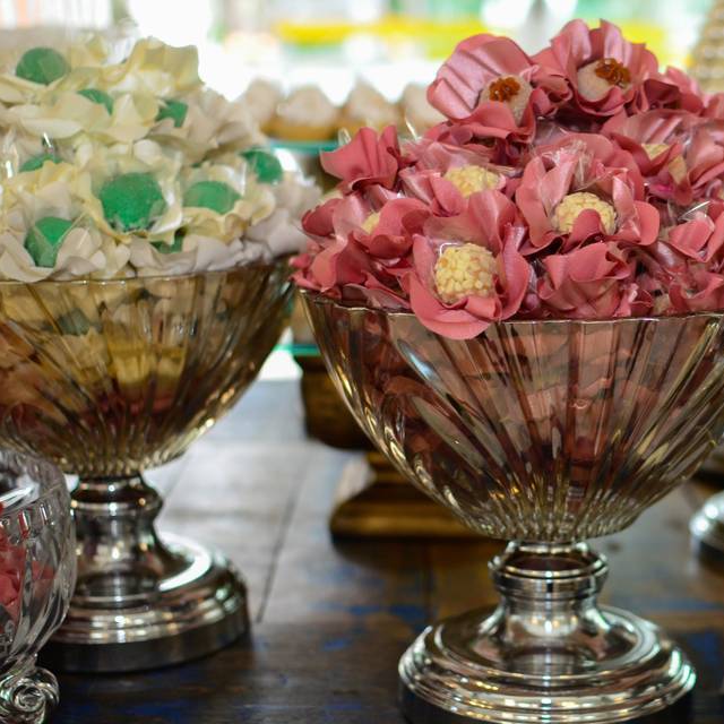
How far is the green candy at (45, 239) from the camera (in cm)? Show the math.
Edge pixels: (58, 217), (36, 266)
Physical size ≈ 2.9 cm
Size in the image = √((58 − 36)² + (266 − 217)²) = 54 px
Focal length ≈ 1260 px
Depth = focal length × physical size ÷ size in the image = 1260 × 2.9 ÷ 54 = 67.7 cm
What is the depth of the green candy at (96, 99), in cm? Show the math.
Edge pixels: (79, 90), (112, 111)
Physical size ≈ 2.2 cm
Size in the image = √((112 − 79)² + (111 − 90)²) = 39 px
Depth = focal length × physical size ÷ size in the image = 1260 × 2.2 ÷ 39 = 71.1 cm
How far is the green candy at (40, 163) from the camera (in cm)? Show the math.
Edge pixels: (19, 171), (59, 158)
Physical size ≈ 2.4 cm
Size in the image = √((59 − 19)² + (171 − 158)²) = 42 px
Depth = focal length × physical size ÷ size in the image = 1260 × 2.4 ÷ 42 = 72.0 cm
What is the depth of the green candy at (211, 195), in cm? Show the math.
Edge pixels: (186, 190), (236, 201)
Physical size ≈ 3.0 cm
Size in the image = √((236 − 186)² + (201 − 190)²) = 51 px
Depth = focal length × physical size ÷ size in the image = 1260 × 3.0 ÷ 51 = 74.1 cm
